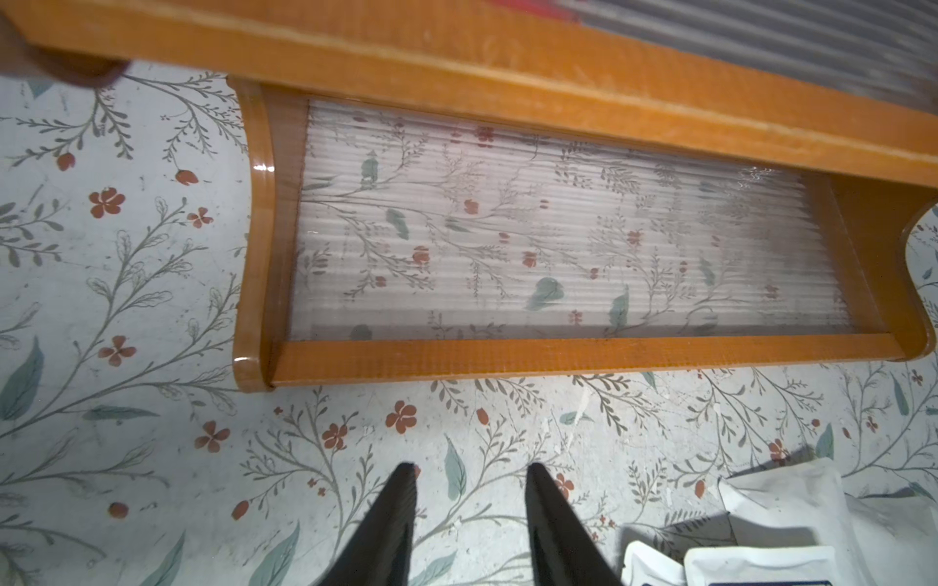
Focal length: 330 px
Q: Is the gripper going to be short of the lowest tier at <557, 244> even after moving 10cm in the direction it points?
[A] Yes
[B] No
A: [A] Yes
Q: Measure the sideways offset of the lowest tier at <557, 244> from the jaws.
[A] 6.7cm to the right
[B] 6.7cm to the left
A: [A] 6.7cm to the right
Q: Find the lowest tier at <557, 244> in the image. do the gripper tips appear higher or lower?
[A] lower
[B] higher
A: [A] lower
